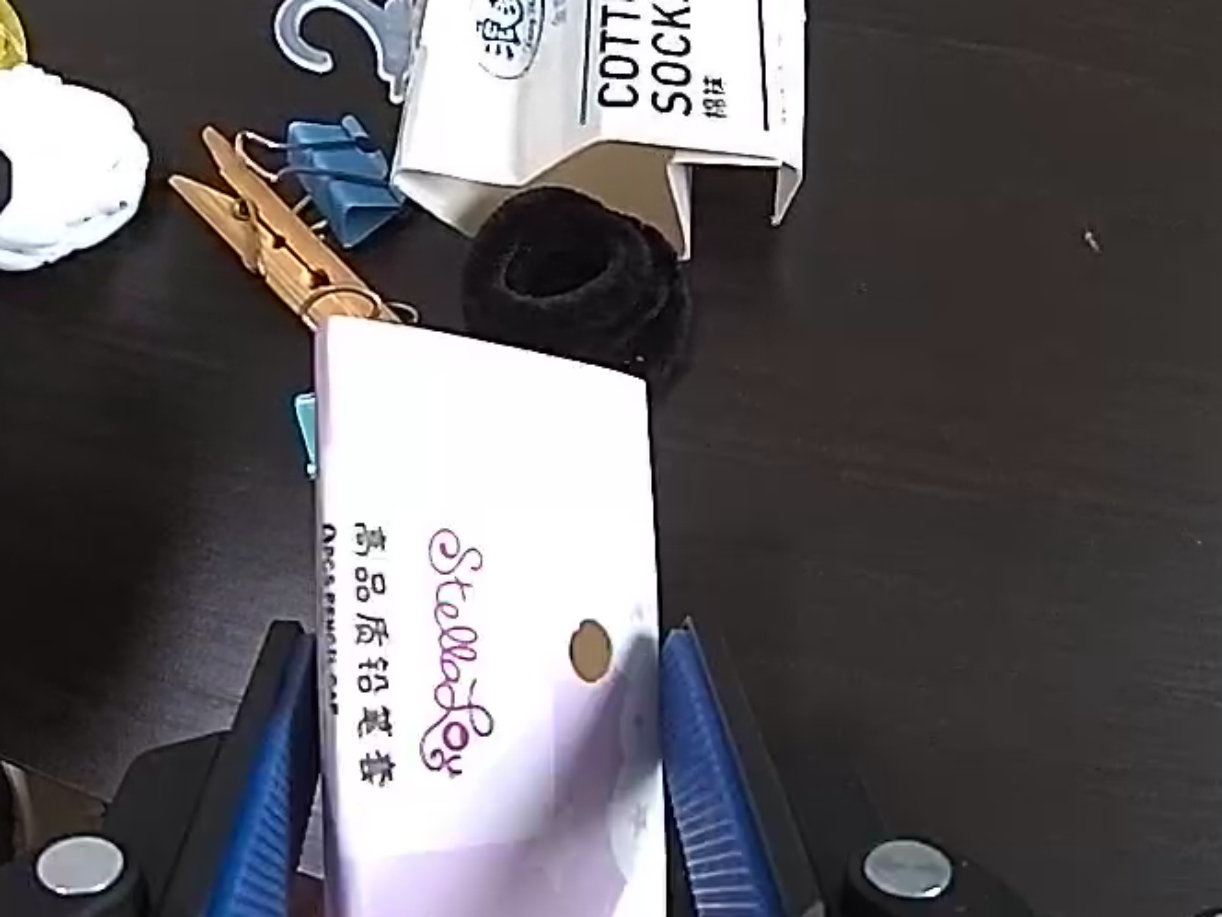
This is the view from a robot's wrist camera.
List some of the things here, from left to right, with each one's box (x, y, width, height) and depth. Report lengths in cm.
- wooden clothespin: [169, 127, 232, 201]; 20.1 cm
- blue binder clip: [252, 116, 153, 133]; 20.6 cm
- black fuzzy hair tie: [462, 186, 226, 203]; 18.5 cm

